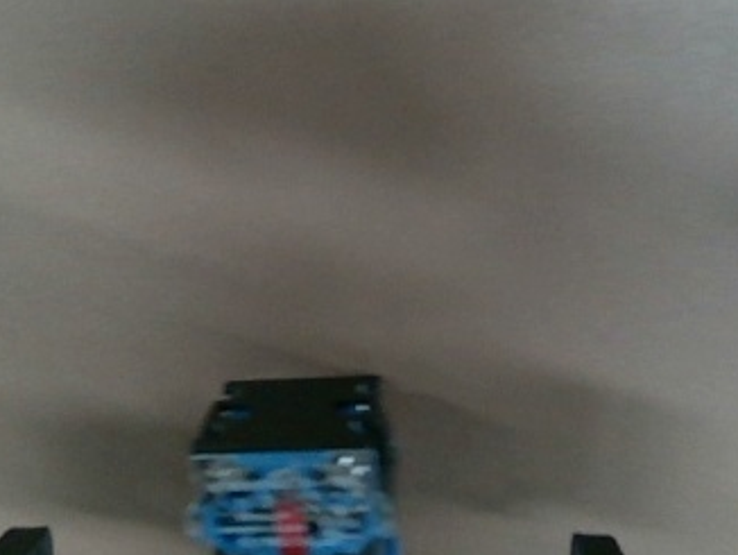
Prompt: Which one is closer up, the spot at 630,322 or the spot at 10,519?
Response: That would be the spot at 630,322.

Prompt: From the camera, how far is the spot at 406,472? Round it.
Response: I'd say 18 cm.

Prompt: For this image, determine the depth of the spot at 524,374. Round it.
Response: Roughly 17 cm.

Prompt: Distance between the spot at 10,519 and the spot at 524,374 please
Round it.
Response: Around 12 cm, point to point.

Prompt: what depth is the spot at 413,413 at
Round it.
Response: I'd estimate 18 cm.

